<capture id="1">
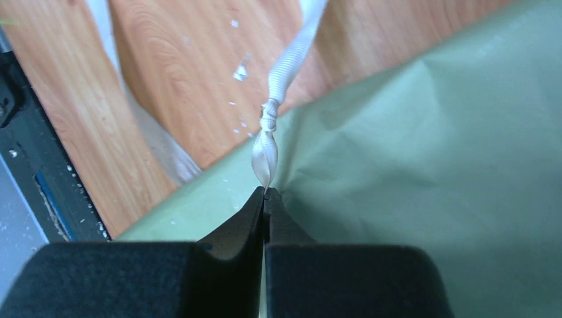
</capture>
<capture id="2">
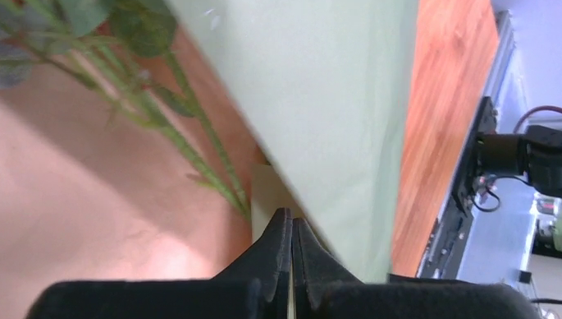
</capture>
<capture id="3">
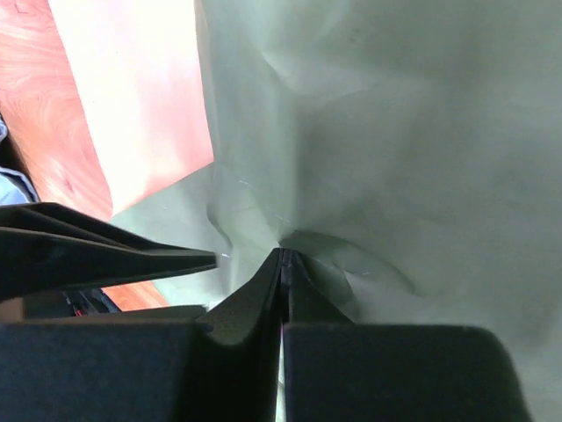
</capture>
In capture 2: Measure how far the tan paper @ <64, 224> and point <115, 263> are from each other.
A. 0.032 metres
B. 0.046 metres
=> A.
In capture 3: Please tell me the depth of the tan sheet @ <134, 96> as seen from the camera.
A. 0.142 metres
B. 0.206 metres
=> B.
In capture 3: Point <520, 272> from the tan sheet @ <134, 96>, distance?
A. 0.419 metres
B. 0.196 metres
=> B.
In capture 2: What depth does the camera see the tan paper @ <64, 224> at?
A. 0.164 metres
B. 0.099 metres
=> A.
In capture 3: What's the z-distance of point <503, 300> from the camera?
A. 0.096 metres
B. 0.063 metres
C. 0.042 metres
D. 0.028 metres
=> A.
